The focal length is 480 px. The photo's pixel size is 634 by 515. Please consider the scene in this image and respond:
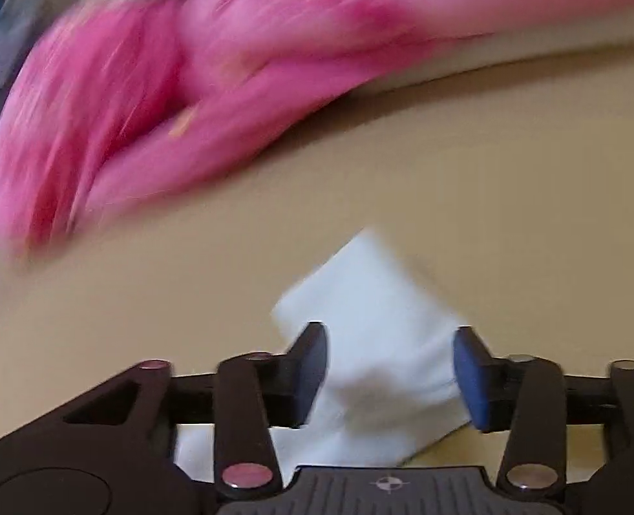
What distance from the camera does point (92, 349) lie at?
417 mm

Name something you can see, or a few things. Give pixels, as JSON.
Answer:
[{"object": "sleeve", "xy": [376, 305]}]

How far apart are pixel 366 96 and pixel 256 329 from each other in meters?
0.302

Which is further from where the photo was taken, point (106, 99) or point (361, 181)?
point (106, 99)

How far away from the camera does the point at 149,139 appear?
1.872 feet

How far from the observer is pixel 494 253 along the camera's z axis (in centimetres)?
24.5

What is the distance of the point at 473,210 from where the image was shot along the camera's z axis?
11.13 inches

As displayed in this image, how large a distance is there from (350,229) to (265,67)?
215mm

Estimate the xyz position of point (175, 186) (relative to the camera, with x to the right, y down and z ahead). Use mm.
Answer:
(-161, -77, 528)

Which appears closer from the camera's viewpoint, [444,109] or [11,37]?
[444,109]

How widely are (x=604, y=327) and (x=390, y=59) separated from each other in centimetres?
28.3

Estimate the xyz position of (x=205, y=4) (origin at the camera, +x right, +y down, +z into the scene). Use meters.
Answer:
(-0.150, -0.310, 0.540)

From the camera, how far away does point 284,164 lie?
0.482 m

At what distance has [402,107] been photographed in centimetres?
44.0

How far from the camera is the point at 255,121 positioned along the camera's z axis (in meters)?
0.456

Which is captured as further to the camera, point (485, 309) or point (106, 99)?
point (106, 99)

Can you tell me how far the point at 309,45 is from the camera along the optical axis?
395 millimetres

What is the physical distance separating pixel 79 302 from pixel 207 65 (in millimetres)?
318
